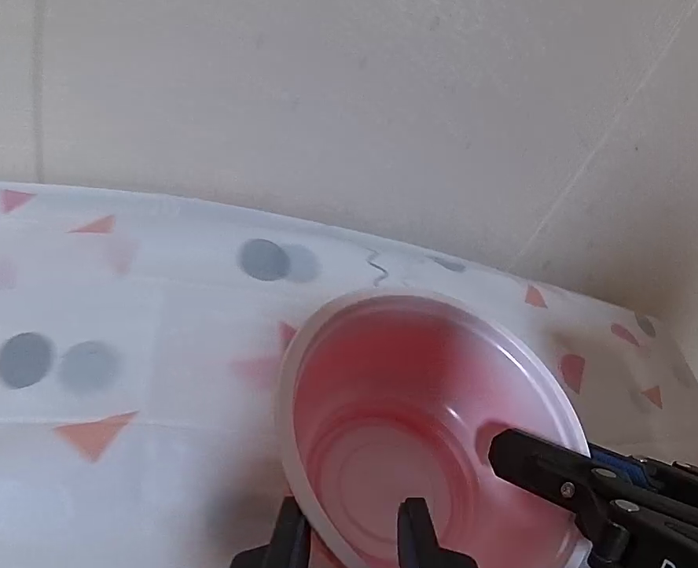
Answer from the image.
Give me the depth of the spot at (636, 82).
27.6 cm
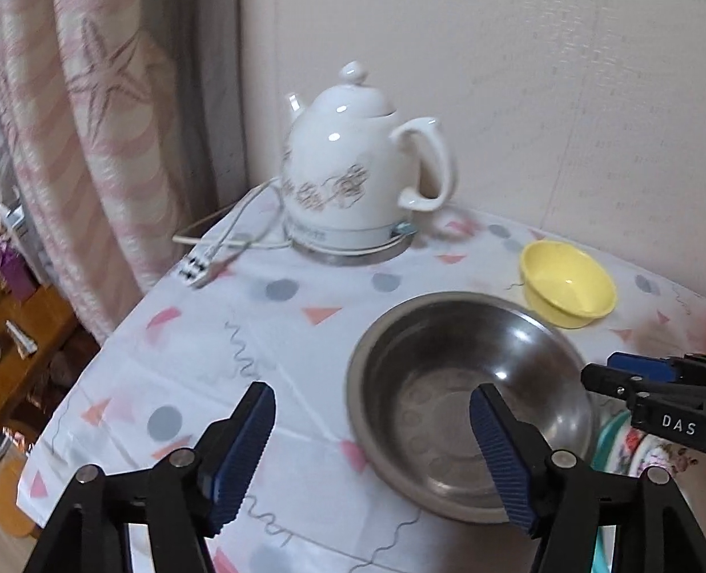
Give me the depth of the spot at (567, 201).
40.1 cm
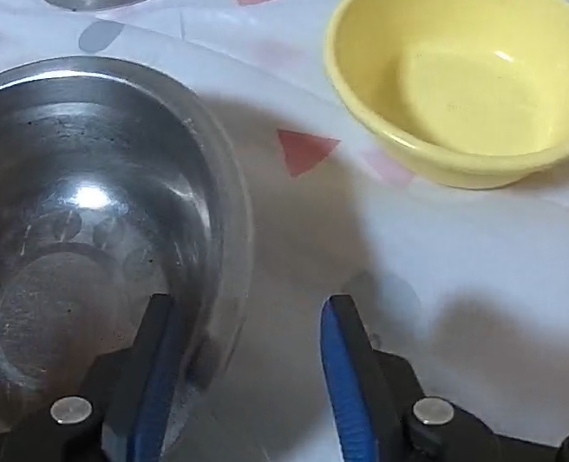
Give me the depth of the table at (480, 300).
17.4 cm
